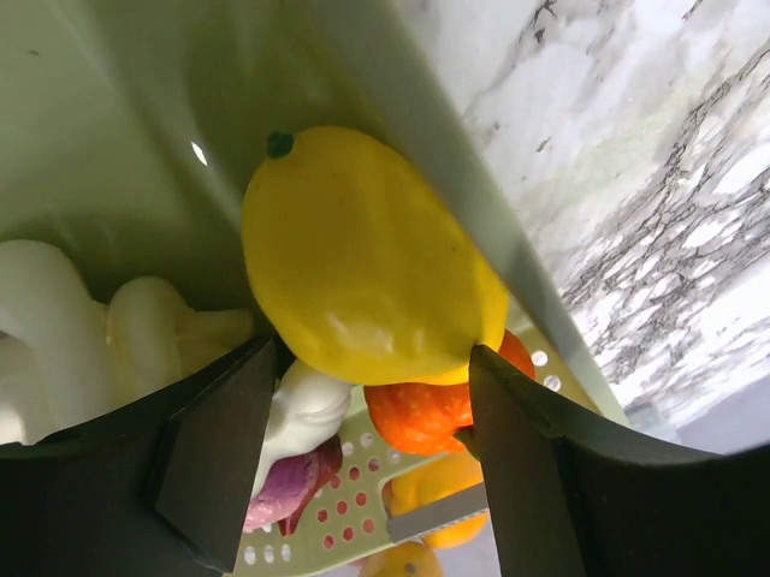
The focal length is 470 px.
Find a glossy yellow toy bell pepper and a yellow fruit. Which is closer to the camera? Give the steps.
Glossy yellow toy bell pepper: at (452, 474), depth ≈ 35.0 cm
Yellow fruit: at (369, 279), depth ≈ 12.1 cm
Compare the depths: 12.1 < 35.0
Answer: yellow fruit
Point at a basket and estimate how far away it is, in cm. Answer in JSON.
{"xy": [343, 523], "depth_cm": 27.0}
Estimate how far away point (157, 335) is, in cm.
13.6
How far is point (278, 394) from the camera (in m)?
0.151
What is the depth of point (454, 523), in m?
0.255
